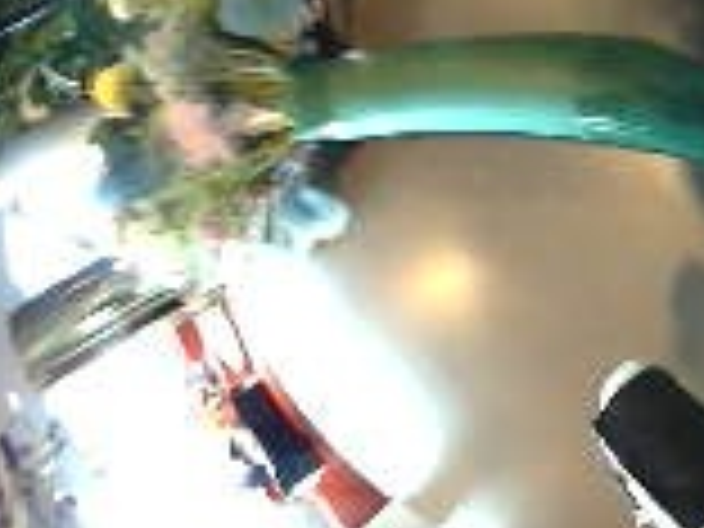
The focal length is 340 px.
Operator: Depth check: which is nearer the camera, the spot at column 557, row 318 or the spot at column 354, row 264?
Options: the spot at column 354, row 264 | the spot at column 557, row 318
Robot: the spot at column 557, row 318
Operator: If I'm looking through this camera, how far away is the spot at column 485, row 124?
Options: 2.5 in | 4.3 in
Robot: 4.3 in
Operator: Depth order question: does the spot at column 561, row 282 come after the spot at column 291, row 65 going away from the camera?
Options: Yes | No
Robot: No
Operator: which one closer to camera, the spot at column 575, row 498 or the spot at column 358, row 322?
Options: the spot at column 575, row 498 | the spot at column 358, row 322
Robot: the spot at column 575, row 498
